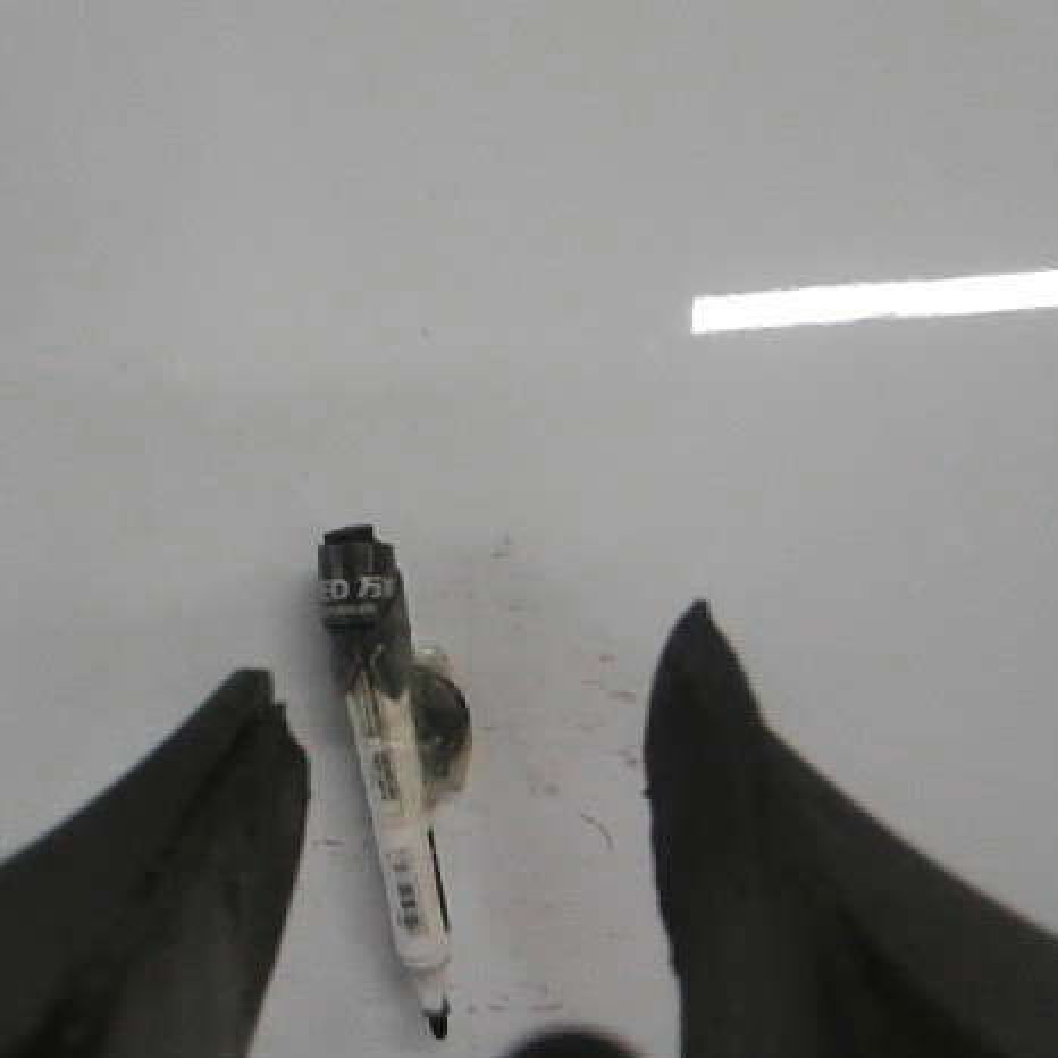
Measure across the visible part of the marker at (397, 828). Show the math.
Physical span ≈ 13.2 cm
Edges: (351, 527), (427, 1020)
Span in the image = sqrt((427 - 351)^2 + (1020 - 527)^2) = 499 px
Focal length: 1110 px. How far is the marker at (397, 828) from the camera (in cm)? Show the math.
Distance from the camera = focal length * physical span / span in the image = 1110 * 13.2 / 499 = 29.4 cm
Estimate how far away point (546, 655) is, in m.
0.296
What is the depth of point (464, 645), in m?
0.298
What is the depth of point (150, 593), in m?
0.305
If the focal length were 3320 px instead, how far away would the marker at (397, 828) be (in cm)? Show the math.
Distance from the camera = focal length * physical span / span in the image = 3320 * 13.2 / 499 = 87.8 cm
